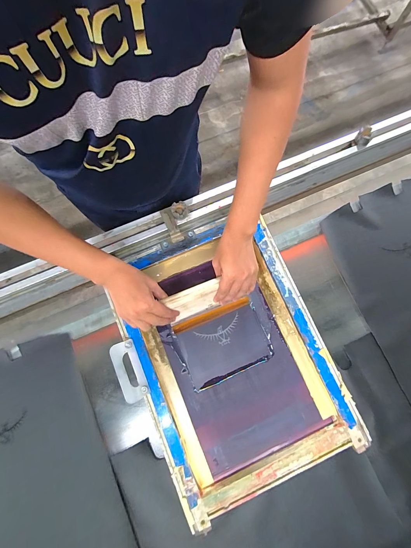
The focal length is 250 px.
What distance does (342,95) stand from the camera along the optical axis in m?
1.568

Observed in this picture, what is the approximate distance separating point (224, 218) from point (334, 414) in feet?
1.590

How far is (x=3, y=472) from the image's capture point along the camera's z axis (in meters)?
0.488

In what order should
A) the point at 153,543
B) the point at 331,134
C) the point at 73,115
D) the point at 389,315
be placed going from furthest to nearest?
the point at 331,134 → the point at 389,315 → the point at 153,543 → the point at 73,115

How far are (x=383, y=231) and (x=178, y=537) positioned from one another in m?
0.793

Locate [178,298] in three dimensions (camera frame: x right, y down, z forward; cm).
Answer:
(-5.1, 4.6, 47.8)

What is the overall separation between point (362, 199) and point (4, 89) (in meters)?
0.703

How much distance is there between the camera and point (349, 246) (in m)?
0.598

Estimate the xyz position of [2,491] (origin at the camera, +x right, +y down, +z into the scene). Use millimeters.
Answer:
(-387, 415, 480)

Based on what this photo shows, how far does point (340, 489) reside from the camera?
506 millimetres

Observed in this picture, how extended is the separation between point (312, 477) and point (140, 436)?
1.208 feet

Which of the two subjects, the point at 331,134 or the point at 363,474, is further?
the point at 331,134

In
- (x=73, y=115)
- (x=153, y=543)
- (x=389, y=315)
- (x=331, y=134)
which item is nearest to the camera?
(x=73, y=115)

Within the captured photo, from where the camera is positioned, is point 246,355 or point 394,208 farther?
point 394,208

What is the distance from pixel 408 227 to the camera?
0.613 meters

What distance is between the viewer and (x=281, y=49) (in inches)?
11.06

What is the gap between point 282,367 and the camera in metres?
0.555

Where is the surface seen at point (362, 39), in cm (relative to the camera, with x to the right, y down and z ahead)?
(99.3, -148.2, 159.2)

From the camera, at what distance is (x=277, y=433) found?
523 mm

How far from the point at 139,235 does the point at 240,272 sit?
0.869 ft

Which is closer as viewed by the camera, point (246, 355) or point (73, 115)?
point (73, 115)

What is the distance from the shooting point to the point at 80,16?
17.3 cm

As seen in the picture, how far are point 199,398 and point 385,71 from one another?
209.5 centimetres
